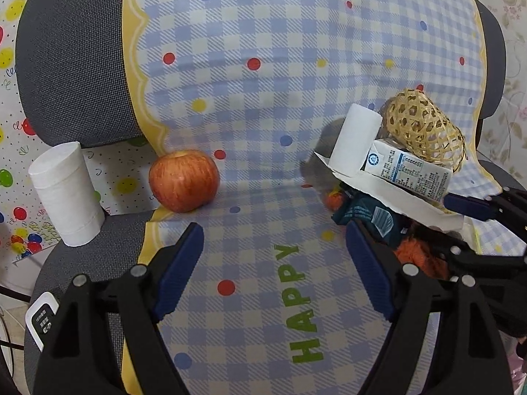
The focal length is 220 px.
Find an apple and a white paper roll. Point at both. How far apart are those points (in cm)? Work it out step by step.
Apple: at (184, 179), depth ~ 21.9 cm
White paper roll: at (360, 126), depth ~ 20.3 cm
Difference in the image plane ~ 18.4 cm
Depth difference = 21.9 - 20.3 = 1.6 cm
Distance = sqrt(difference in the image plane**2 + depth difference**2) = sqrt(18.4**2 + 1.6**2) = 18.5 cm
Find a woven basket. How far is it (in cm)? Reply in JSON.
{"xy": [415, 122], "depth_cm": 21.8}
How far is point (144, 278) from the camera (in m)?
0.065
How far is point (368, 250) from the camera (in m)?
0.082
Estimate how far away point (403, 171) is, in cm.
22.4
